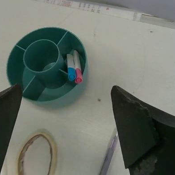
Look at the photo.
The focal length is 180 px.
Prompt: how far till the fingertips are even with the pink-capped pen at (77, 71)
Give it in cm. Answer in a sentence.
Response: The pink-capped pen at (77, 71) lies ahead of the gripper tips, along the gripper axis, by 9.9 centimetres.

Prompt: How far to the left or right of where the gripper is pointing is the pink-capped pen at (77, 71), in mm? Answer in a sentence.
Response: For the fingers to line up with the pink-capped pen at (77, 71), the hand should shift 12 millimetres to the right.

